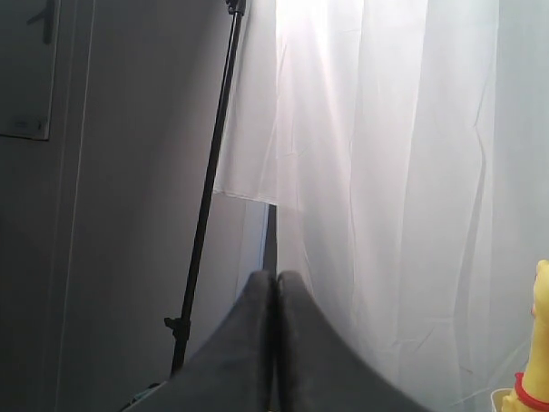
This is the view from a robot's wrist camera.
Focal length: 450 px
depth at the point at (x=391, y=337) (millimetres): 852
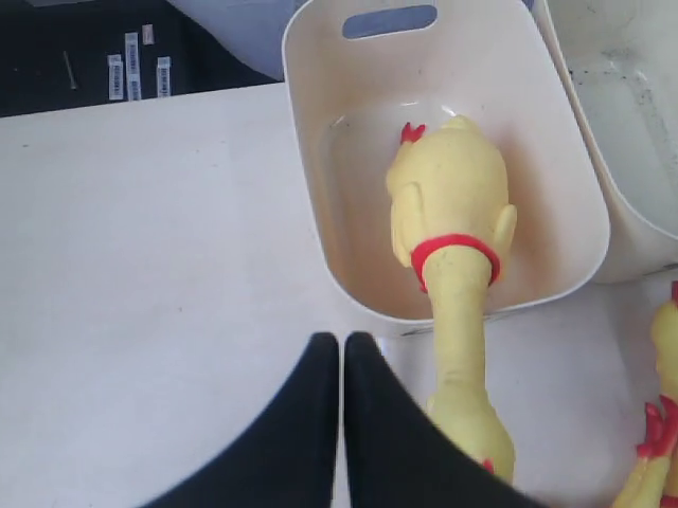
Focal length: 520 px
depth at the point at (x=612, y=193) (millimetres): 317
